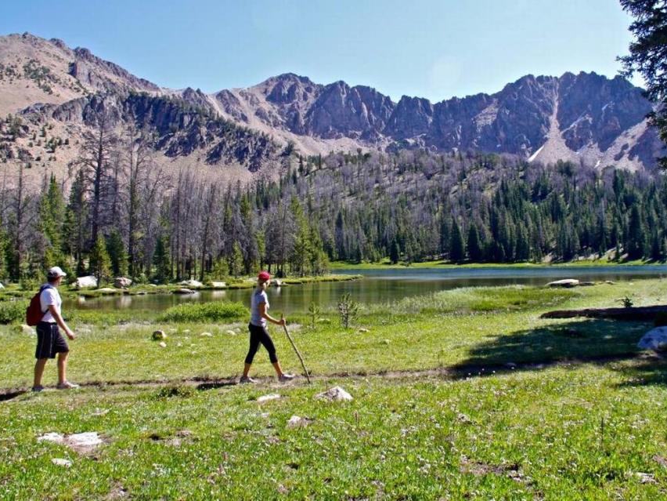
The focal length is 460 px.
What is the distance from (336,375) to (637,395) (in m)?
9.43

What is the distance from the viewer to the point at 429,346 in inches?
900

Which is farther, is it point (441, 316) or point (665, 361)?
point (441, 316)

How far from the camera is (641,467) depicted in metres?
7.46

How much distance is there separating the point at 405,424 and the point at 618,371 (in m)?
10.3

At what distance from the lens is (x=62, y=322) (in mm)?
14027

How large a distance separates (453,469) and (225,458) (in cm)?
396

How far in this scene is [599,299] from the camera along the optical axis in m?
46.0

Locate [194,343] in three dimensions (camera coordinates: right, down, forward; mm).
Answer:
(-7633, 5116, 25381)

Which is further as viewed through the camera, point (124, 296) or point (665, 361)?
point (124, 296)

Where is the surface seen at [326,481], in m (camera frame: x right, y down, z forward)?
(-0.12, 3.63, 7.27)

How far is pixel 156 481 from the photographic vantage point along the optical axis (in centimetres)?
726

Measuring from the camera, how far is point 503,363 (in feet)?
61.6

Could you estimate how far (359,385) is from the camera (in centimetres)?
1488

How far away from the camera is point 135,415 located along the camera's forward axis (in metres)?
11.3

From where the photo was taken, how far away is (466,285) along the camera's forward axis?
79140 millimetres

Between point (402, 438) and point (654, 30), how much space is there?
2711 cm

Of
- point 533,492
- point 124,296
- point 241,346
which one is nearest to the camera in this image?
point 533,492

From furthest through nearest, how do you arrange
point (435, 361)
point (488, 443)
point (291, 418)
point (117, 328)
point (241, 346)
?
point (117, 328) > point (241, 346) > point (435, 361) > point (291, 418) > point (488, 443)

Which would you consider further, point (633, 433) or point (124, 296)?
point (124, 296)

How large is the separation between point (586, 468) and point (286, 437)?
5371 millimetres

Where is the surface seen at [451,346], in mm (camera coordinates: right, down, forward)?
(5707, 4664, 22426)

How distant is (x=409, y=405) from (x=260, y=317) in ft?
21.1
